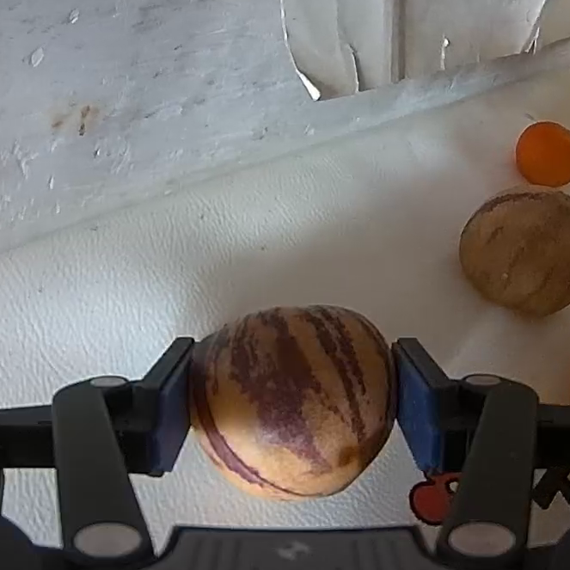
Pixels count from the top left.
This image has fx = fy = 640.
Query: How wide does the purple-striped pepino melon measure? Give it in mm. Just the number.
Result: 43
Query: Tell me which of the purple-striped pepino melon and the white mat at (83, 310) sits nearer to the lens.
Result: purple-striped pepino melon
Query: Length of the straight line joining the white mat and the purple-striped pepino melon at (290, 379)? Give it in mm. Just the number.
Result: 76
